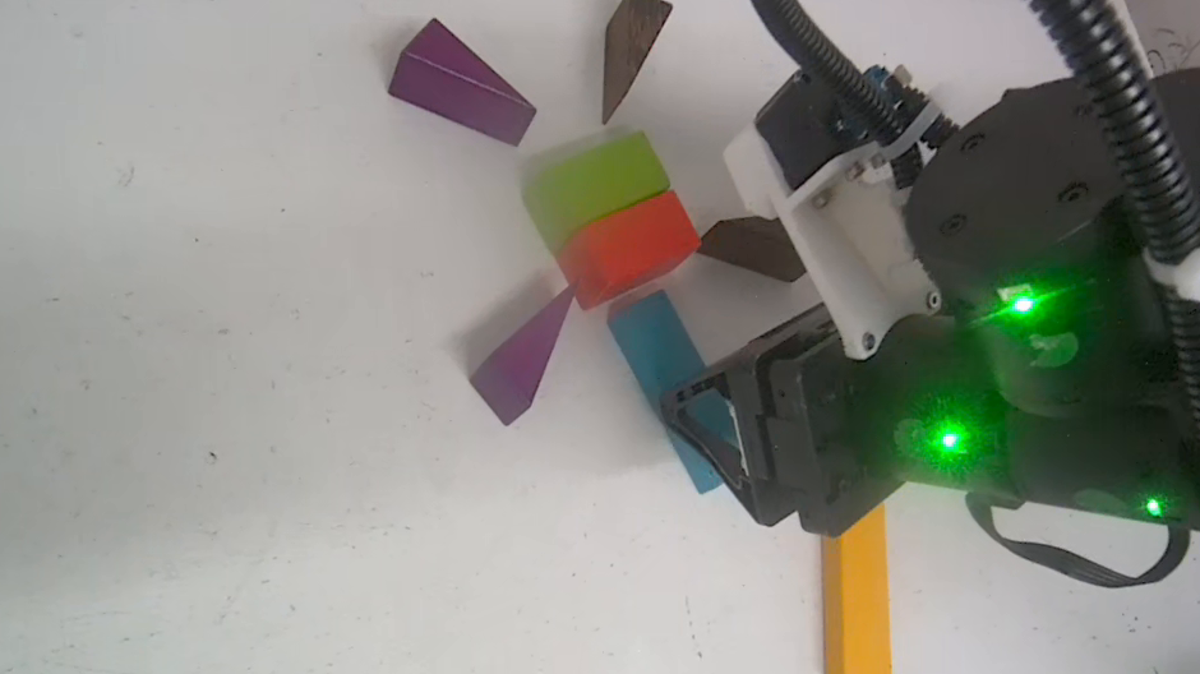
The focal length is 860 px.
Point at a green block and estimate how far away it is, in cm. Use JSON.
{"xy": [609, 178], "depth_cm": 39.9}
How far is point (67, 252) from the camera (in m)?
0.324
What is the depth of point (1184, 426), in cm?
20.0
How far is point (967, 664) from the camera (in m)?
0.452
